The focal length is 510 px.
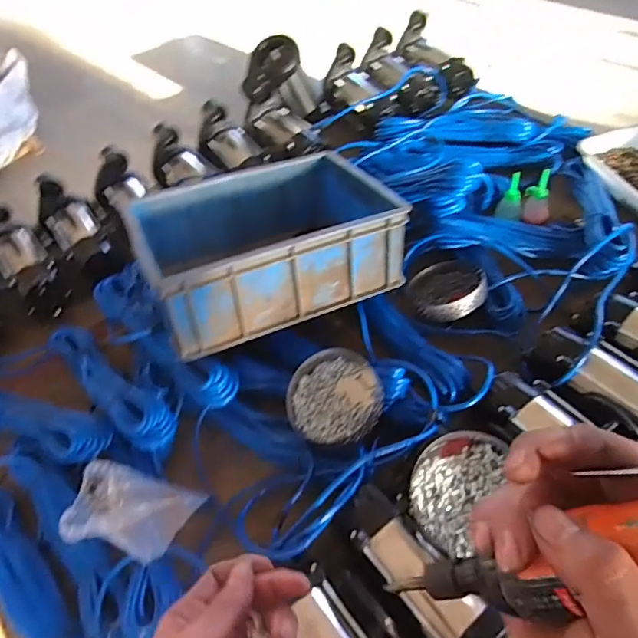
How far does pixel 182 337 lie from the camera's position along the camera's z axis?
0.734 metres

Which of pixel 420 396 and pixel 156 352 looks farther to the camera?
pixel 156 352

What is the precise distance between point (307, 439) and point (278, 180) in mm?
519

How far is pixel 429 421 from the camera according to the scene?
2.243 feet

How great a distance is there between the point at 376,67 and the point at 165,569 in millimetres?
1312

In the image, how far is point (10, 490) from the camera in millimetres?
772

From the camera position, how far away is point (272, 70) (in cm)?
121.1

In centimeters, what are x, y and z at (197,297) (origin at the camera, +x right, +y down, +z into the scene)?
(-17.2, -3.0, 71.4)

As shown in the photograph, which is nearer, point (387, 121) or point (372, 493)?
point (372, 493)

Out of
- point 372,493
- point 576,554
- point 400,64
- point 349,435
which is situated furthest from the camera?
point 400,64

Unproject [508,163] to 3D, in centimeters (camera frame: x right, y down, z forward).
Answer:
(43.1, -35.4, 115.3)

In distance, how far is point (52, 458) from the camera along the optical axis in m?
0.748

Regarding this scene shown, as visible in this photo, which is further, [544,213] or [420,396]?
[544,213]

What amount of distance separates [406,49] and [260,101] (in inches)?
20.10

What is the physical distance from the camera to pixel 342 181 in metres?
1.006

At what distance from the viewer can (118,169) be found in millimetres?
1140

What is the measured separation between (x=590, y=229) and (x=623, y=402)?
0.371 metres

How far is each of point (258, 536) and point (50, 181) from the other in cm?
84.3

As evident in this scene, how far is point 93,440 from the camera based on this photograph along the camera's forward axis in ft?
2.470

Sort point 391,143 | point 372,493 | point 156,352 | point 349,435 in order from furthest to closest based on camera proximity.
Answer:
1. point 391,143
2. point 156,352
3. point 349,435
4. point 372,493

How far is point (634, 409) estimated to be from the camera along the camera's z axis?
0.670 metres

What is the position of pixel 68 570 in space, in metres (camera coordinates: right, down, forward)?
(-0.329, 0.330, 0.665)

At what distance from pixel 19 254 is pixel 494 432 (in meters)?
0.984
